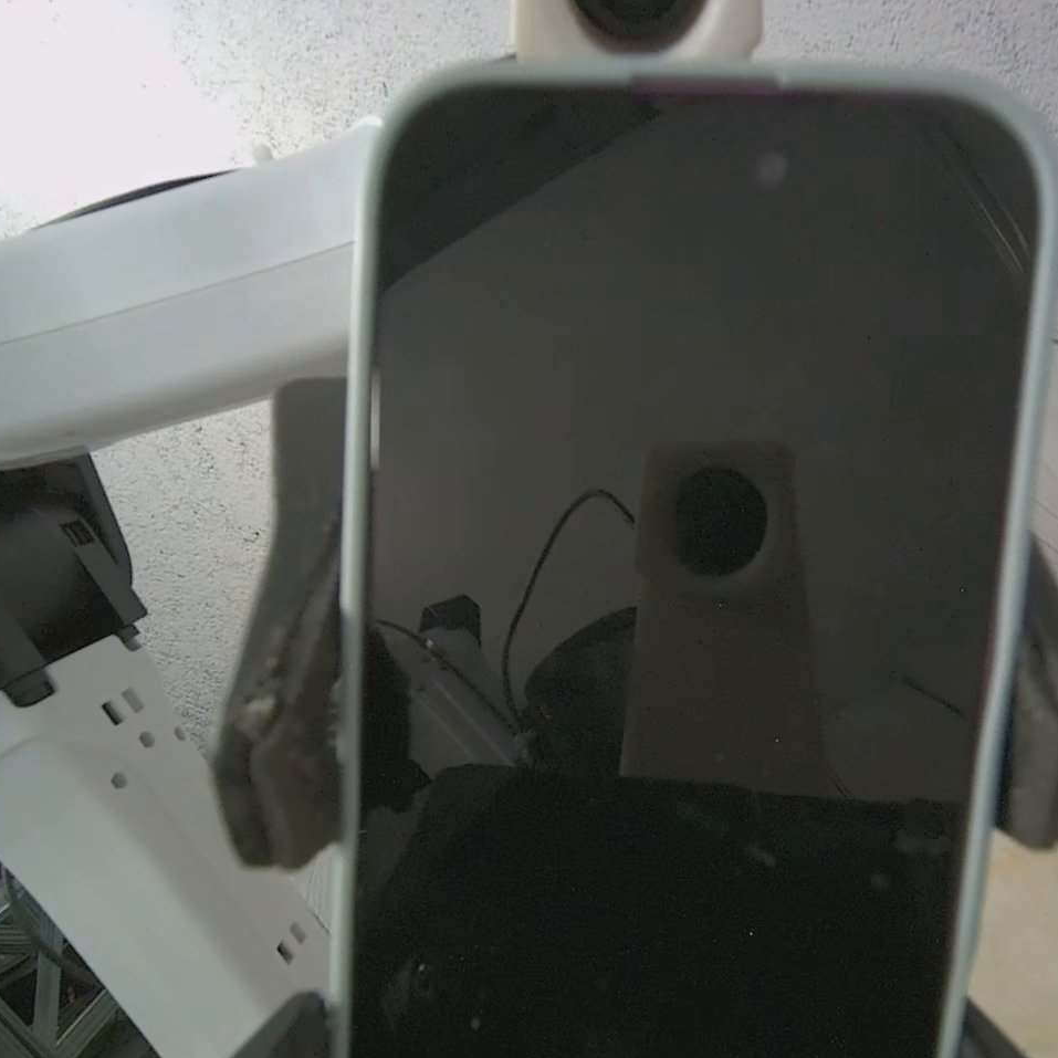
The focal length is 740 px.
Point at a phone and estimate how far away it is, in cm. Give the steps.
Pixel: (703, 305)
Opposite edges: (341, 623), (1016, 650)
Apparent size = sqrt((1016 - 341)^2 + (650 - 623)^2) = 676 px
Physical size ≈ 6.5 cm
Distance from the camera = focal length * physical size / apparent size = 740 * 6.5 / 676 = 7.1 cm
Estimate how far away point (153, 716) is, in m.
0.26
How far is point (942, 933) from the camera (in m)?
0.07
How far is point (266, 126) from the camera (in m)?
0.49
